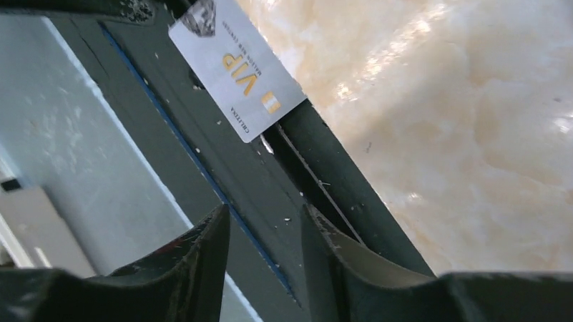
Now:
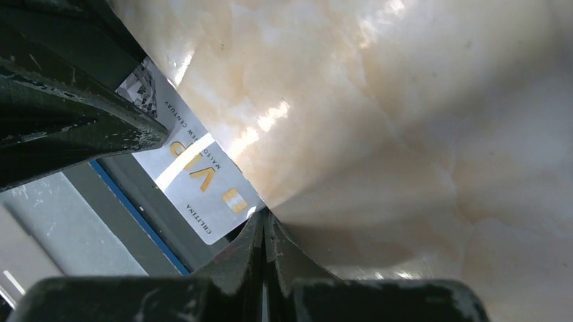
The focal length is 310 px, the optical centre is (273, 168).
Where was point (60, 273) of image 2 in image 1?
[85, 258]
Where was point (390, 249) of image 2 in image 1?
[418, 126]
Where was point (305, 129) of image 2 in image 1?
[357, 36]
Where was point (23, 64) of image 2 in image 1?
out of view
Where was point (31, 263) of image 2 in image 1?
[60, 244]
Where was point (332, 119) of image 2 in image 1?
[378, 23]
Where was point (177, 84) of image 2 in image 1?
[258, 21]
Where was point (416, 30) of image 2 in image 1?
out of view
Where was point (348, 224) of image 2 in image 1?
[385, 112]
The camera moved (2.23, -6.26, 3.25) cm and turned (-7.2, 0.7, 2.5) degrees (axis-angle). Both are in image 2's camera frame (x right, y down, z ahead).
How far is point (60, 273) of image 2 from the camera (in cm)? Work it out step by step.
In image 1: (85, 258)
Lens distortion: small
Without the rotation = (85, 258) rotated by (7.2, -0.7, -2.5) degrees = (89, 225)
Disparity in y = 225 - 273 = -48 px
Pixels from centre = 225 - 168 = 57 px
Depth = (focal length * move down - pixels from centre * move ahead) / disparity = (310 * (-6.26) - 57 * 3.25) / (-48) = (-1940.6 - 185.25) / (-48) = -2125.85 / (-48) = 44.3 cm
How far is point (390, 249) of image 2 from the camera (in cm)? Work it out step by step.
In image 1: (418, 126)
Lens distortion: small
Without the rotation = (418, 126) rotated by (7.2, -0.7, -2.5) degrees = (414, 79)
Disparity in y = 79 - 249 = -170 px
Pixels from centre = 79 - 168 = -89 px
Depth = (focal length * move down - pixels from centre * move ahead) / disparity = (310 * (-6.26) - (-89) * 3.25) / (-170) = (-1940.6 - (-289.25)) / (-170) = -1651.35 / (-170) = 9.7 cm
